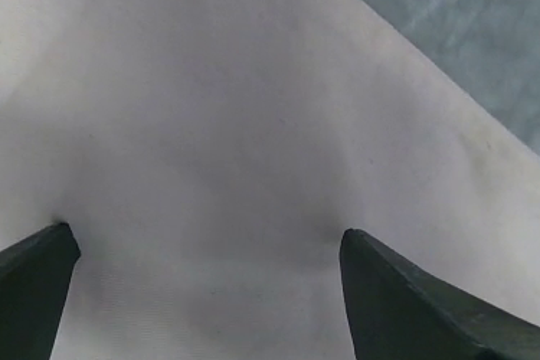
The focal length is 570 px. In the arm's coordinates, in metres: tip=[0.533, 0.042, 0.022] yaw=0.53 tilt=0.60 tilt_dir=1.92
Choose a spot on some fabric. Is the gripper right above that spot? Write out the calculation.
Fabric: at (36, 25)
Where the gripper would land: (201, 230)
Offset right in the picture ~ -0.040 m
Offset up in the picture ~ 0.055 m
Picture right, in the arm's axes = (cos(yaw), sin(yaw)) = (cos(0.53), sin(0.53)) = (0.863, 0.506)
Picture up, in the arm's axes = (-sin(yaw), cos(yaw)) = (-0.506, 0.863)
Move = offset right * picture right + offset up * picture up = -0.040 * (0.863, 0.506) + 0.055 * (-0.506, 0.863) = (-0.062, 0.027) m
New position = tip + move = (0.533, 0.042) + (-0.062, 0.027) = (0.471, 0.069) m
Length of the move = sqrt((-0.062)**2 + 0.027**2) = 0.068 m
Lined up (within 0.02 m)? 0.068 >= 0.02, so no
